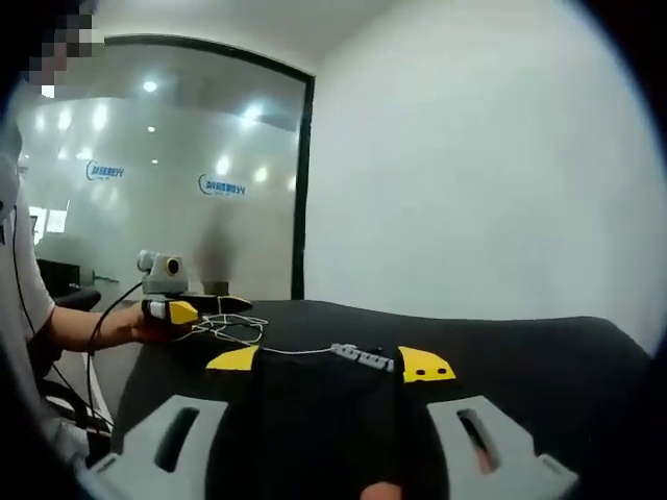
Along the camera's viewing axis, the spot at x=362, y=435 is 4.9 in out.
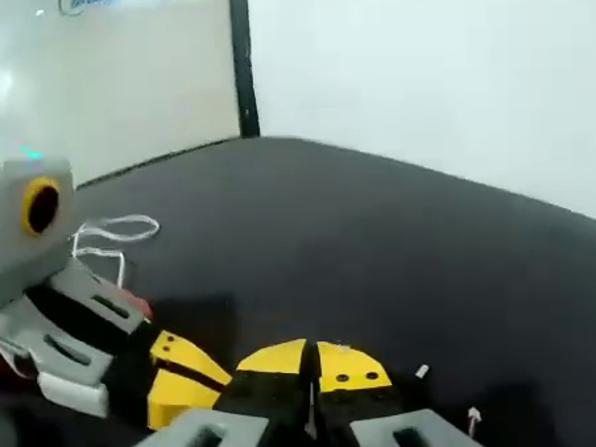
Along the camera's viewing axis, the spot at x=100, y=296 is 5.1 in out.
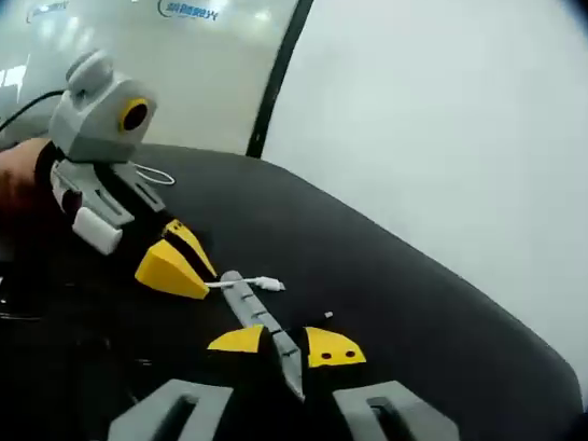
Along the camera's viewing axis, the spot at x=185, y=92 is 26.6 in out.
